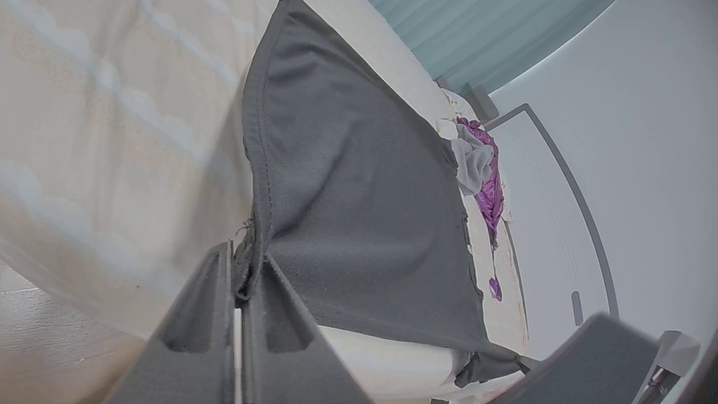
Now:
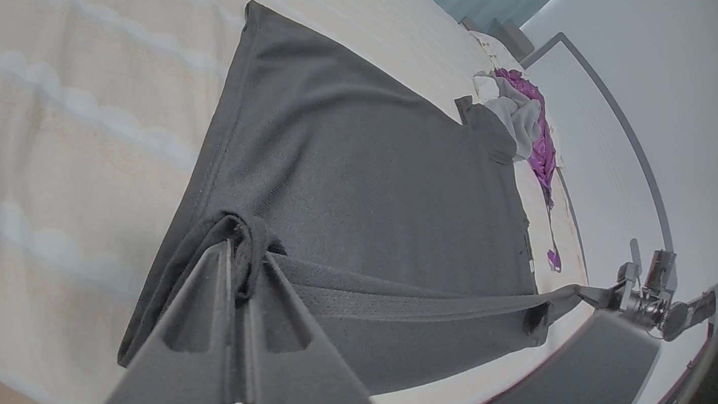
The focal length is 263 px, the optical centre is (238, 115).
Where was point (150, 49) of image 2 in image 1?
[211, 7]
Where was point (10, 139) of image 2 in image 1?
[112, 22]
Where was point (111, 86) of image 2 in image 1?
[185, 19]
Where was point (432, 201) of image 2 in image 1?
[394, 178]
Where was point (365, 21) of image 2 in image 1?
[355, 46]
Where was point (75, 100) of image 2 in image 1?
[161, 18]
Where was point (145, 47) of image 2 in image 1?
[208, 5]
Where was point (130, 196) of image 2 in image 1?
[196, 88]
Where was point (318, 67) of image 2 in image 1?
[320, 59]
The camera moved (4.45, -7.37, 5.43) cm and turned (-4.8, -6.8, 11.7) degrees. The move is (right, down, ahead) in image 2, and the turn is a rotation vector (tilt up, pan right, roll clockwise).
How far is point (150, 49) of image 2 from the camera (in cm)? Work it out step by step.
Same point in image 1: (211, 7)
Lens distortion: small
With the camera's turn undone = (211, 7) rotated by (4.8, 6.8, -11.7) degrees = (217, -13)
Parallax in x = 217 - 150 = 67 px
Pixels from centre = 217 - 238 = -21 px
Depth = (focal length · move right - pixels from centre · move ahead) / parallax = (263 · 4.45 - (-21) · 5.43) / 67 = (1170.35 - (-114.03)) / 67 = 1284.38 / 67 = 19.2 cm
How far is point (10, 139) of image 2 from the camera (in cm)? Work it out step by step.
Same point in image 1: (112, 22)
Lens distortion: too large to triangulate
Depth ≈ 11.5 cm
